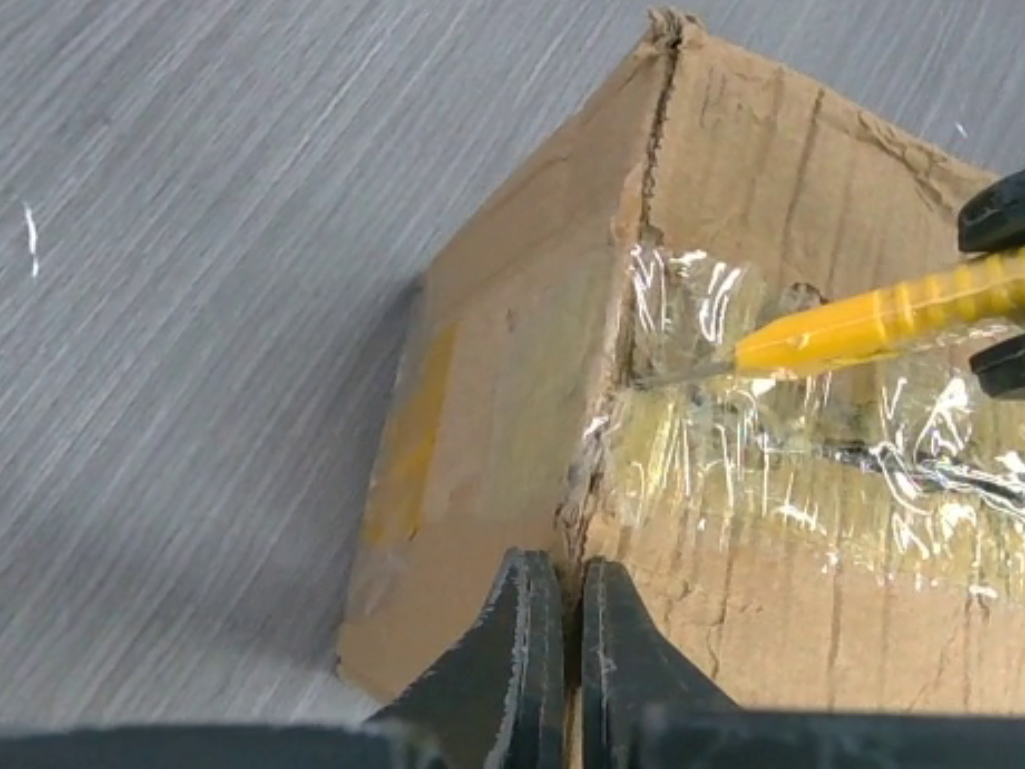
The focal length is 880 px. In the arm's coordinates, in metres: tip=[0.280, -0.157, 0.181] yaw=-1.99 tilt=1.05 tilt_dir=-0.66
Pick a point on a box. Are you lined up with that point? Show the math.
Box: at (879, 536)
Where the gripper would land if lowered vertically: (384, 577)
Offset right in the picture ~ 0.063 m
Offset up in the picture ~ 0.007 m
Picture right, in the arm's axes = (cos(yaw), sin(yaw)) = (cos(-1.99), sin(-1.99)) = (-0.407, -0.913)
Picture up, in the arm's axes = (-sin(yaw), cos(yaw)) = (0.913, -0.407)
Move = offset right * picture right + offset up * picture up = 0.063 * (-0.407, -0.913) + 0.007 * (0.913, -0.407) = (-0.019, -0.060) m
Target = tip + move = (0.280, -0.157) + (-0.019, -0.060) = (0.261, -0.217) m
Distance to move = sqrt((-0.019)**2 + (-0.060)**2) = 0.063 m
Lined up (within 0.02 m)? 0.063 >= 0.02, so no
